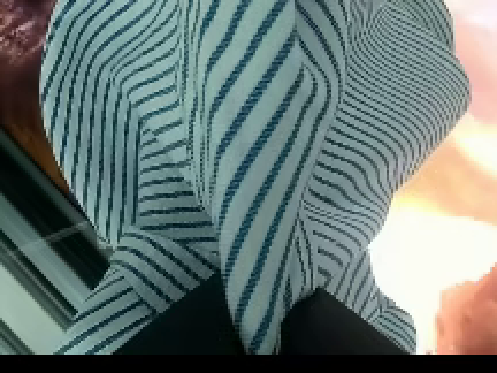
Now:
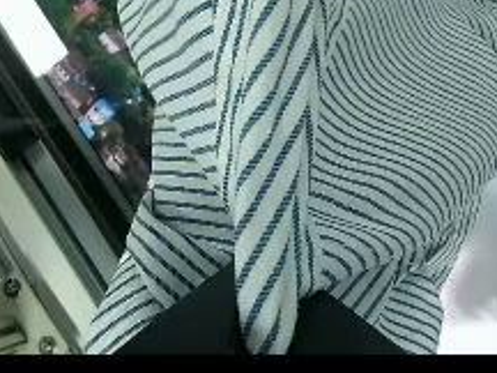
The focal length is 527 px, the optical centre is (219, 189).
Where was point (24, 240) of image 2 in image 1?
out of view
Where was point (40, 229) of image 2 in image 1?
out of view
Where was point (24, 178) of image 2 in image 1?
out of view
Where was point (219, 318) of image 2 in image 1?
on the gripper
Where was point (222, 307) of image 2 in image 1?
on the gripper
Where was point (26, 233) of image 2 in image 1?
out of view
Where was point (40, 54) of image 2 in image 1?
out of view
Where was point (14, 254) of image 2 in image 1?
out of view
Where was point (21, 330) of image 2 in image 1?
out of view
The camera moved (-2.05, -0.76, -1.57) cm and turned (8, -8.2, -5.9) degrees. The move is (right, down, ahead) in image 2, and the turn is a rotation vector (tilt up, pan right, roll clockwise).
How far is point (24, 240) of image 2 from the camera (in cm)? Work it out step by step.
In image 1: out of view, so can't triangulate
Depth by eye ≈ 51.4 cm
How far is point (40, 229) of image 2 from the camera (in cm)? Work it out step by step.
In image 1: out of view, so can't triangulate
Depth by eye ≈ 50.9 cm
